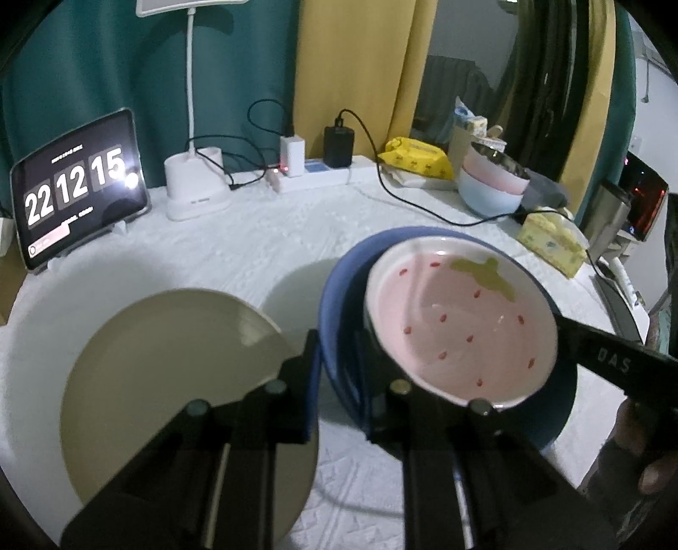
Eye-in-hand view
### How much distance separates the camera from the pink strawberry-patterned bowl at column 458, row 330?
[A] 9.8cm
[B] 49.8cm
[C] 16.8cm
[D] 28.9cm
C

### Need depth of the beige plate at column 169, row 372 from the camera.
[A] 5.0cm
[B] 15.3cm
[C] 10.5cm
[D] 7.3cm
B

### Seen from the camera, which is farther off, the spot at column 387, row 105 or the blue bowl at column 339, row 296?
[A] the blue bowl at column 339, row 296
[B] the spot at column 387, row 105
B

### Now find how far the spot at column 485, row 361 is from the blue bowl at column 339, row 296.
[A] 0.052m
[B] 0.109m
B

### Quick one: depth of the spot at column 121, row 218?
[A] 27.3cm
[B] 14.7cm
A

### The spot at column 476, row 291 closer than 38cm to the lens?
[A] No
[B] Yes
B

